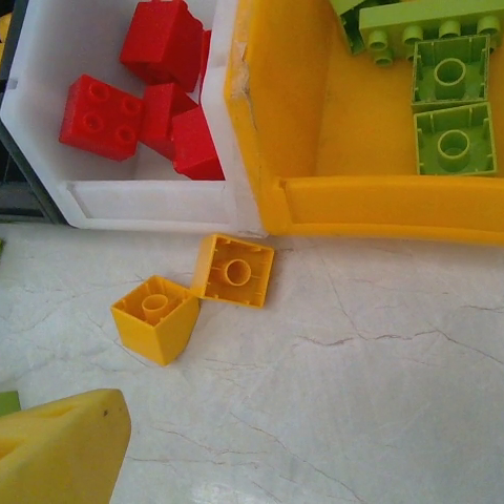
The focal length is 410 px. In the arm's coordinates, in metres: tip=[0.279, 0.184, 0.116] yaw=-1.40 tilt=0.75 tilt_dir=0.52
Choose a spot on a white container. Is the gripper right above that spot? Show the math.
White container: pixel (69, 39)
Spot straight below the gripper: (387, 380)
Error right in the picture ≈ -0.143 m
Error up in the picture ≈ 0.170 m
Picture right, in the arm's axes = (cos(yaw), sin(yaw)) = (cos(-1.40), sin(-1.40)) = (0.170, -0.985)
Picture up, in the arm's axes = (-sin(yaw), cos(yaw)) = (0.985, 0.170)
Move = error right × picture right + error up × picture up = -0.143 × (0.170, -0.985) + 0.170 × (0.985, 0.170) = (0.143, 0.170) m
New position = tip + move = (0.279, 0.184) + (0.143, 0.170) = (0.422, 0.354) m
Length of the move = √(0.143² + 0.170²) = 0.222 m
Lined up (within 0.02 m)? 0.222 ≥ 0.02, so no
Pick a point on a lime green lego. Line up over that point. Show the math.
Lime green lego: pixel (455, 137)
Spot straight below the gripper: (387, 380)
Error right in the picture ≈ 0.038 m
Error up in the picture ≈ 0.102 m
Picture right, in the arm's axes = (cos(yaw), sin(yaw)) = (cos(-1.40), sin(-1.40)) = (0.170, -0.985)
Picture up, in the arm's axes = (-sin(yaw), cos(yaw)) = (0.985, 0.170)
Move = error right × picture right + error up × picture up = 0.038 × (0.170, -0.985) + 0.102 × (0.985, 0.170) = (0.107, -0.020) m
New position = tip + move = (0.279, 0.184) + (0.107, -0.020) = (0.386, 0.164) m
Length of the move = √(0.107² + (-0.020)²) = 0.109 m
Lined up already (within 0.02 m)? 0.109 ≥ 0.02, so no
